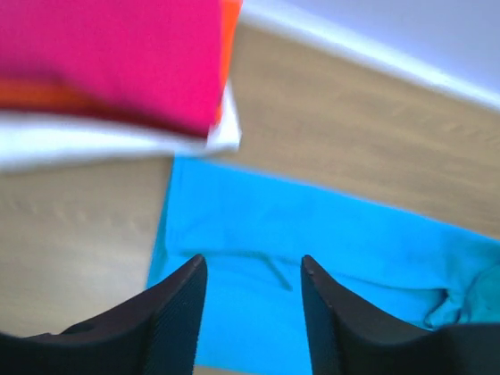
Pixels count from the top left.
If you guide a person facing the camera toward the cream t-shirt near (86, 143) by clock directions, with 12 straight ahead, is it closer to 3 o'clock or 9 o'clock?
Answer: 3 o'clock
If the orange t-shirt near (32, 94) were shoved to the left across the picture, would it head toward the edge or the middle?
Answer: the edge
